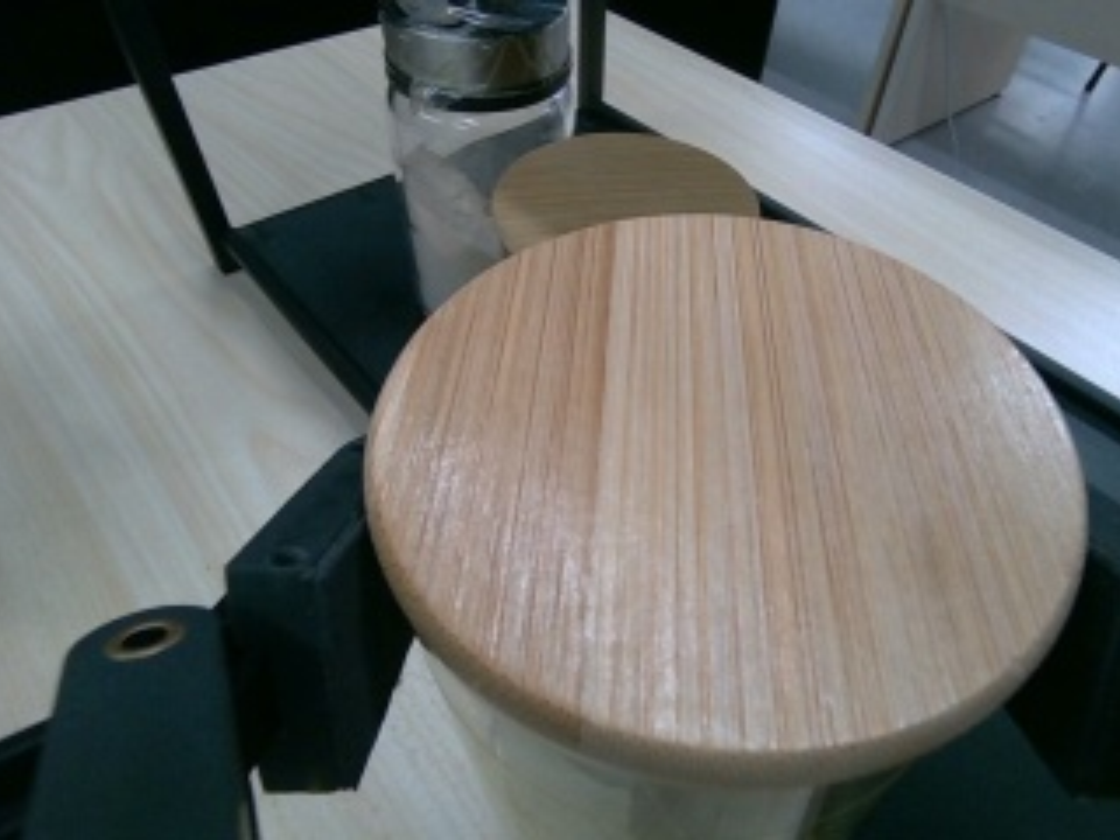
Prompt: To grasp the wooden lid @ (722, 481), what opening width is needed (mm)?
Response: Around 67 millimetres, I'd say.

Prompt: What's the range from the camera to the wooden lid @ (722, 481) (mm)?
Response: 72 millimetres or so.

